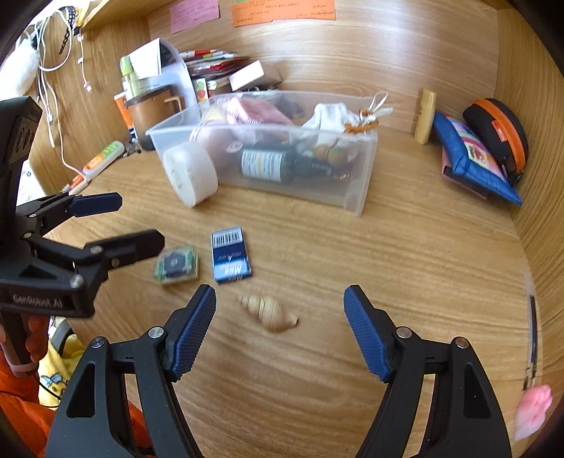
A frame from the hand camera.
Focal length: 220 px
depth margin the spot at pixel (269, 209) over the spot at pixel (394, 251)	45 mm
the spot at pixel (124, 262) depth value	98 mm
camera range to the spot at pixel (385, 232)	176 mm
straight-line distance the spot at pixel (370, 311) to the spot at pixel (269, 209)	142 mm
